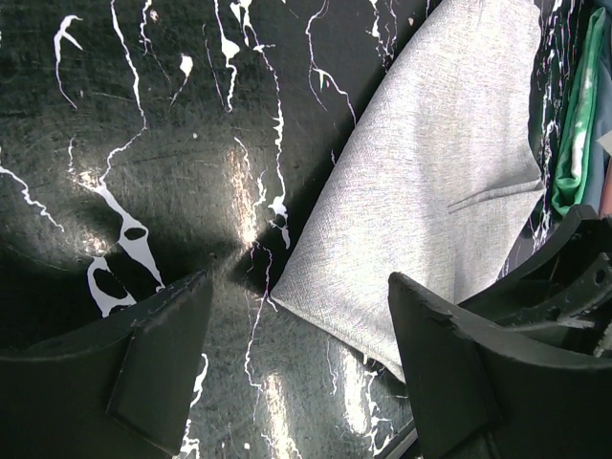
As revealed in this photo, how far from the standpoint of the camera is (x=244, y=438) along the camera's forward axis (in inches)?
7.17

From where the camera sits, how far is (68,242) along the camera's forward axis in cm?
12.1

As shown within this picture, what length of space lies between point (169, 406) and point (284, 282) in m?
0.078

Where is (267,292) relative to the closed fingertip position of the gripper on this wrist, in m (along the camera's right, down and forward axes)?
(-0.017, 0.009, 0.030)

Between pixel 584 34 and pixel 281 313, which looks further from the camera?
pixel 584 34

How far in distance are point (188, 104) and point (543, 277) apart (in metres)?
0.229

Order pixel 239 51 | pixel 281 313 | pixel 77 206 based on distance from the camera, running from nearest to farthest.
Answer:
pixel 77 206 → pixel 239 51 → pixel 281 313

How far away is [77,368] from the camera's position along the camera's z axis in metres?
0.061

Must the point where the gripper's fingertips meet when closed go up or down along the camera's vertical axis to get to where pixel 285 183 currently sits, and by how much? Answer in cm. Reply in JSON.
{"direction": "up", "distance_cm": 4.3}

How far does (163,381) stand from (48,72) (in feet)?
0.321

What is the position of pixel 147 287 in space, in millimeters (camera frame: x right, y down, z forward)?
(-61, 21, 141)

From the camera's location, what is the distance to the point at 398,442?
28.7cm

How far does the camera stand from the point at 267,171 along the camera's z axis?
171mm

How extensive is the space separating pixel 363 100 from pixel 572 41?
1.311ft

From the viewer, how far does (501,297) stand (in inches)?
9.85

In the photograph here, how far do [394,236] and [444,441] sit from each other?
0.130 m

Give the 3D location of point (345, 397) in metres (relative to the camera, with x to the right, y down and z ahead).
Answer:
(0.024, 0.103, 0.233)

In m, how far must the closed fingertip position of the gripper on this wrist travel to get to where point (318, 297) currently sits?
0.028

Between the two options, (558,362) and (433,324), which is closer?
(558,362)

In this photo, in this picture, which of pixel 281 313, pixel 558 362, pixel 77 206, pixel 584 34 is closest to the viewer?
pixel 558 362

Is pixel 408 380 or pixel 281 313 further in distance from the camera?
pixel 281 313

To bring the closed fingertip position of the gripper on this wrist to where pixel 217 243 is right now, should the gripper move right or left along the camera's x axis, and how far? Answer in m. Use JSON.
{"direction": "left", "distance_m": 0.036}

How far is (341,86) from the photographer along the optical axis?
0.195 m

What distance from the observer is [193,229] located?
5.92 inches

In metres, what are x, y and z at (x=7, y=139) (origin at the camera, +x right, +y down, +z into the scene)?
(-0.088, -0.027, 0.107)

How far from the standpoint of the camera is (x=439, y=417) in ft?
0.321

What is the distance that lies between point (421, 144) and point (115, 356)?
0.671ft
